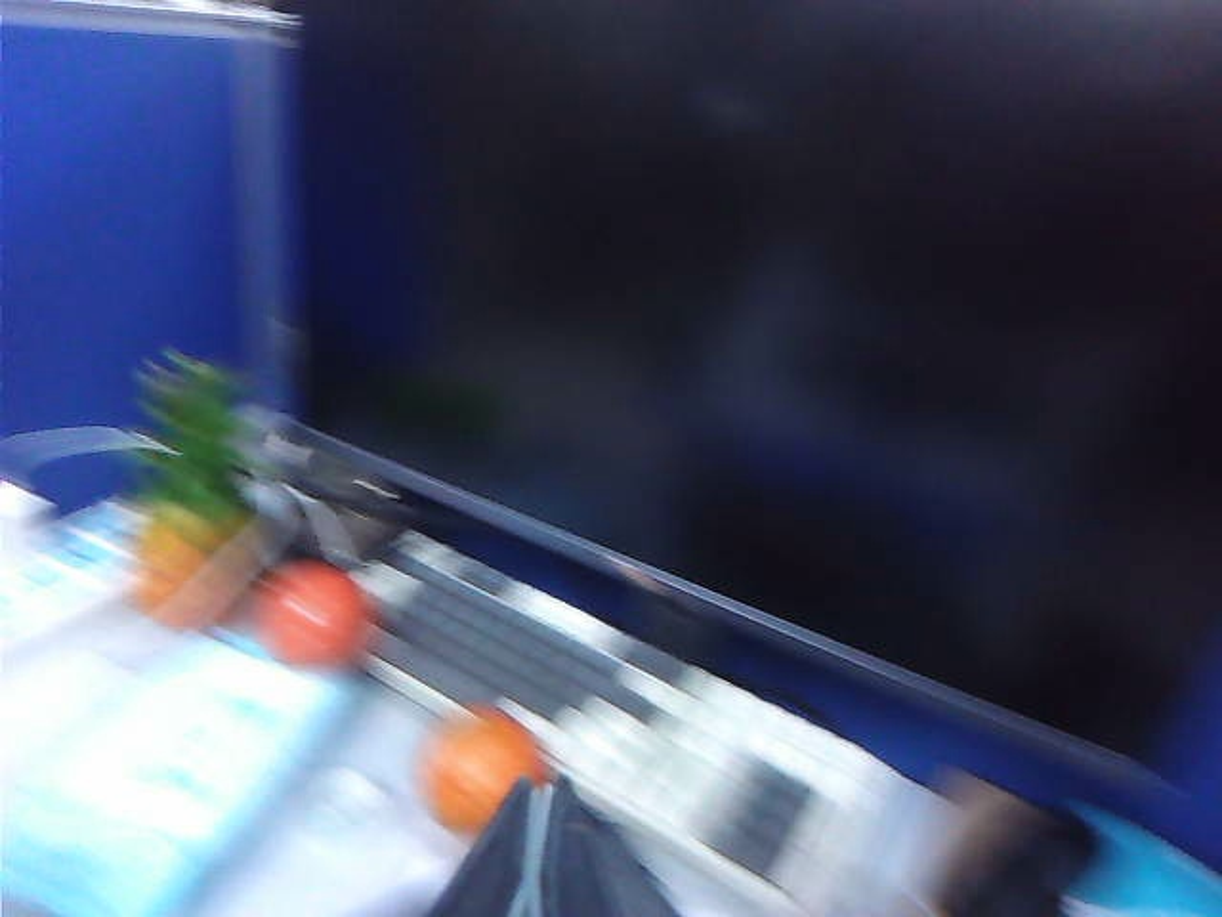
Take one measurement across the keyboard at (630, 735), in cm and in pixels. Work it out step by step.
Actual size ~ 40.4 cm
Edges: (382, 611), (875, 858)
Apparent size = sqrt((875 - 382)**2 + (858 - 611)**2) = 551 px
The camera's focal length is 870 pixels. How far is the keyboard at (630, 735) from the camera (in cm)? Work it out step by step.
Distance = focal length * actual size / apparent size = 870 * 40.4 / 551 = 63.8 cm
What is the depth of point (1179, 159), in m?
0.36
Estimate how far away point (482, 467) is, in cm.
60.0
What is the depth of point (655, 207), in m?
0.47
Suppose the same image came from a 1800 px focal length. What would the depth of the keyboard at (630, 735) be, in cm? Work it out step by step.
Distance = focal length * actual size / apparent size = 1800 * 40.4 / 551 = 132.0 cm
